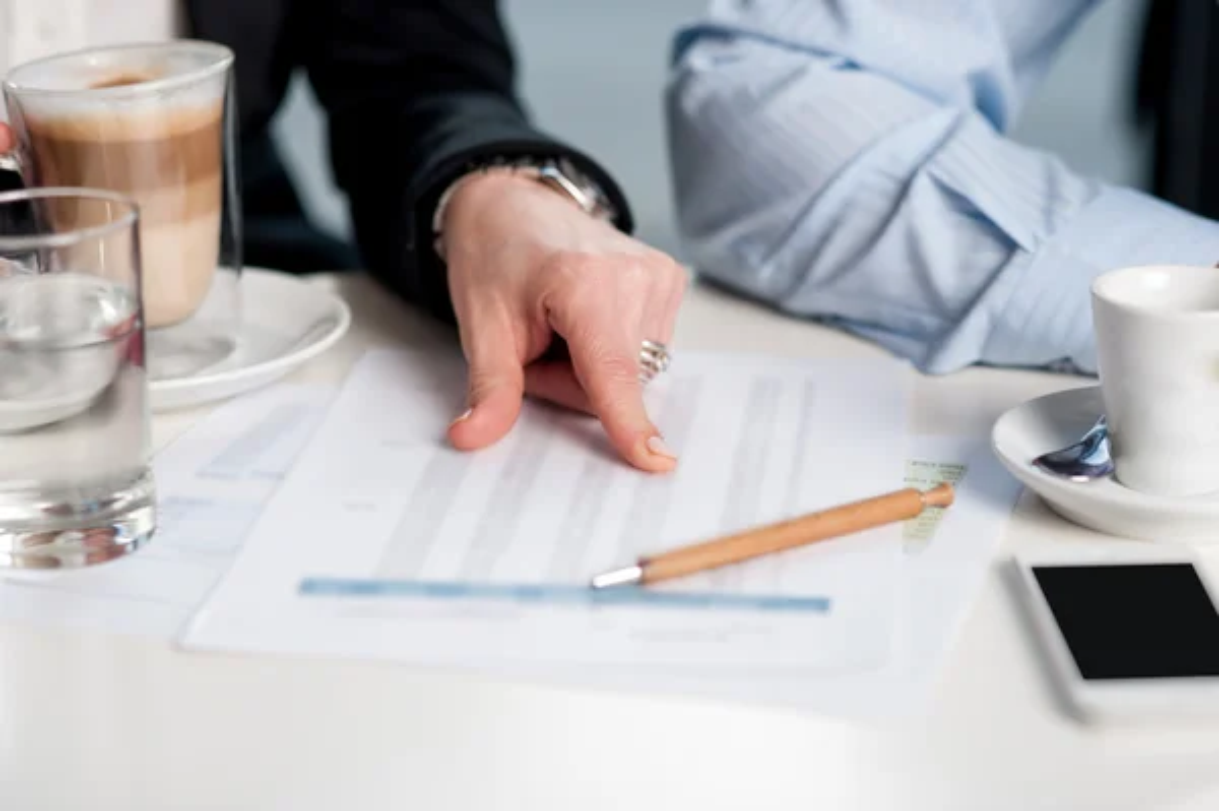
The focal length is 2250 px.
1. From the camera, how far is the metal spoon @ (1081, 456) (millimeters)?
721 mm
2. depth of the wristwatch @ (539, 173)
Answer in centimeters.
88.8 cm
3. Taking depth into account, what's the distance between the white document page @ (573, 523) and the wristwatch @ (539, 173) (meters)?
0.216 m
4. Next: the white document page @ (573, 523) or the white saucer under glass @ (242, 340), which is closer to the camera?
the white document page
